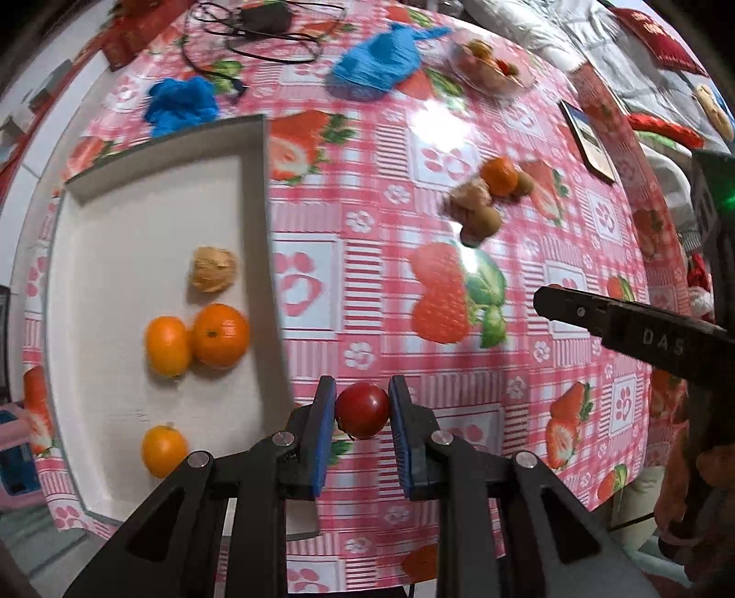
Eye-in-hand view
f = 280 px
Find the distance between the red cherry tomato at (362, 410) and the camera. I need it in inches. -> 4in
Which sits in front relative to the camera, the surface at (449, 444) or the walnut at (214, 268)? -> The surface at (449, 444)
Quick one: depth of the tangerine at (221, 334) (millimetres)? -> 143mm
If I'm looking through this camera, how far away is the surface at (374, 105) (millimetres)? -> 220mm
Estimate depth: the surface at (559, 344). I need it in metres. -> 0.21m
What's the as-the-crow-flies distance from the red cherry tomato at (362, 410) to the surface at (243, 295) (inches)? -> 4in
